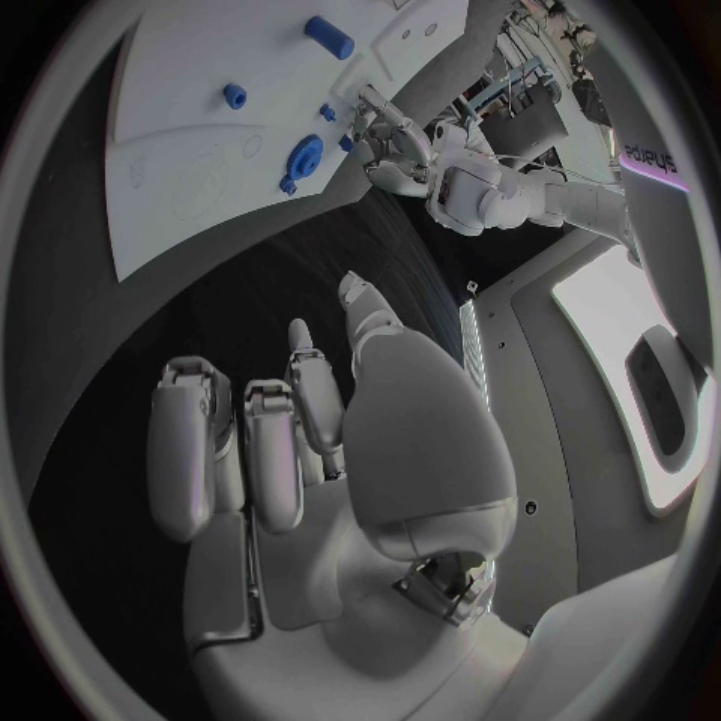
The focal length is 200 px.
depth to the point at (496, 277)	244.2 centimetres
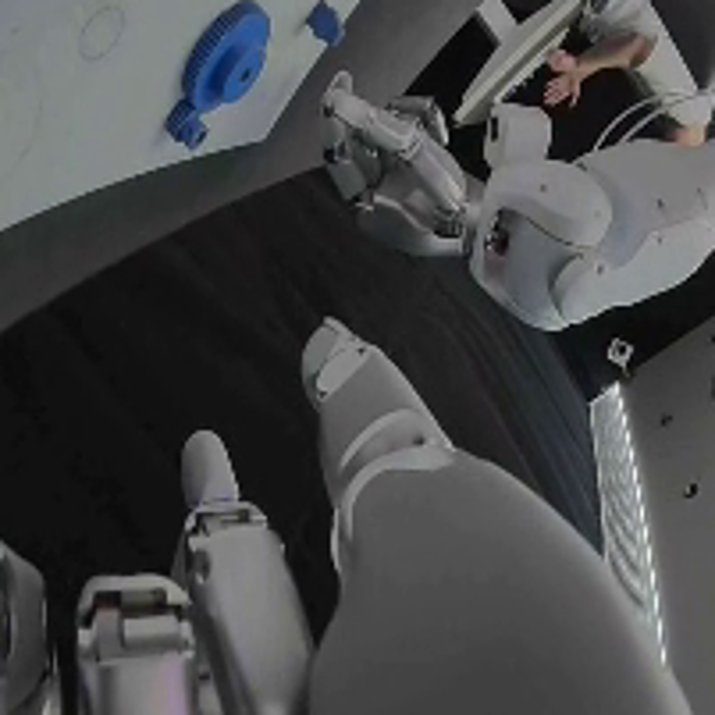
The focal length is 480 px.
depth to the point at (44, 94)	17.2 centimetres
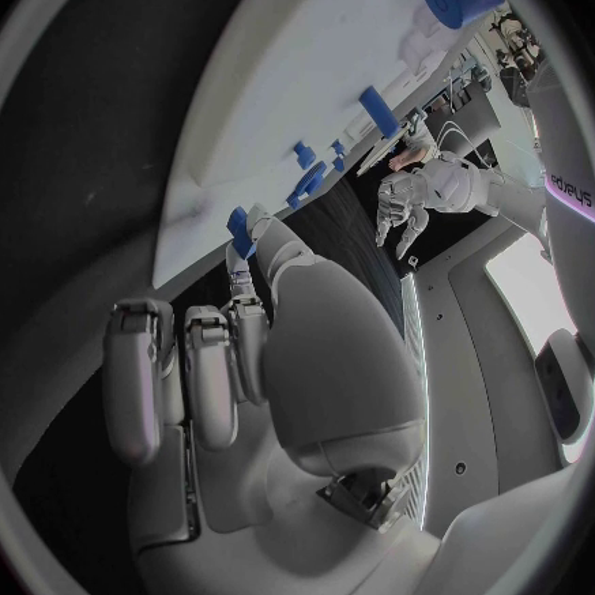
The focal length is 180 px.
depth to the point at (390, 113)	10.9 centimetres
